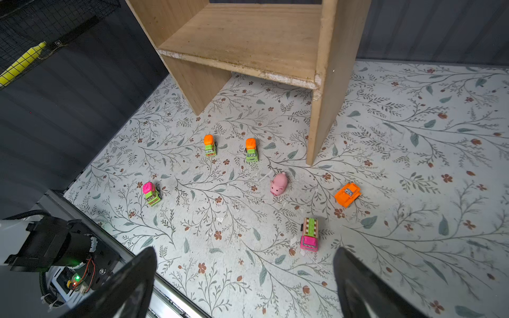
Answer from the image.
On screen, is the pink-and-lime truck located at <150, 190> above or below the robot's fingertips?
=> above
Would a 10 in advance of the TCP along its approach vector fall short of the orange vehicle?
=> no
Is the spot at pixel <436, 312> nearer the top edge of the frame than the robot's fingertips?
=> no
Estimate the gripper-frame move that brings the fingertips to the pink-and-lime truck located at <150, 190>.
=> 9.1 in left / 7.3 in down / 11.8 in forward
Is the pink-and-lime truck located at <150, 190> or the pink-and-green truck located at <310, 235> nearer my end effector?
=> pink-and-green truck
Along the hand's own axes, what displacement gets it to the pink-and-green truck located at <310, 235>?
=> 4.6 in right / 6.8 in down / 6.2 in forward
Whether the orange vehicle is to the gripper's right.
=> yes
